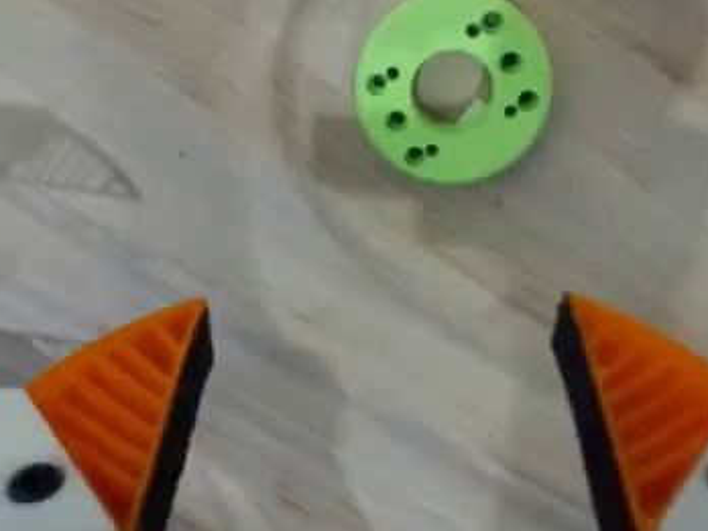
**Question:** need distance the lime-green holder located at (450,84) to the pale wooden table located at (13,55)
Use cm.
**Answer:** 22.1 cm

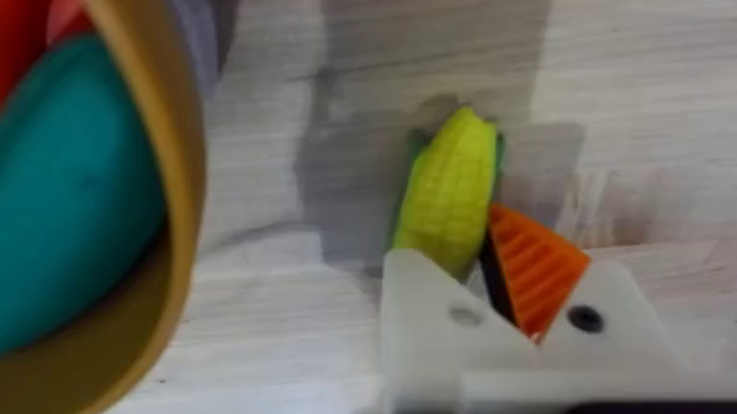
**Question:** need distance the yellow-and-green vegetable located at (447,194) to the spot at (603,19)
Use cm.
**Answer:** 8.1 cm

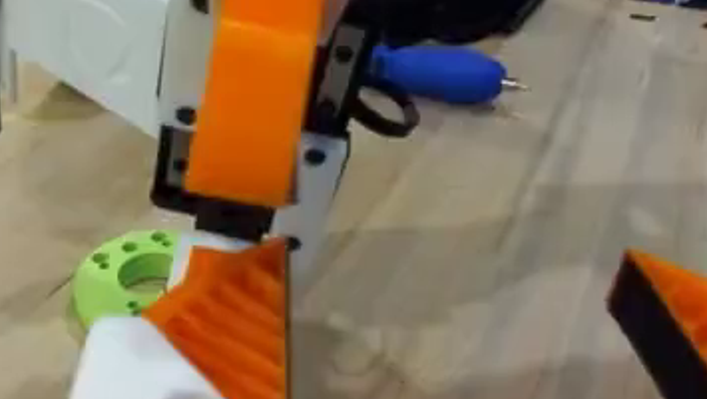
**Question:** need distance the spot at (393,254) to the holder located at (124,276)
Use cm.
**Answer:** 17.1 cm

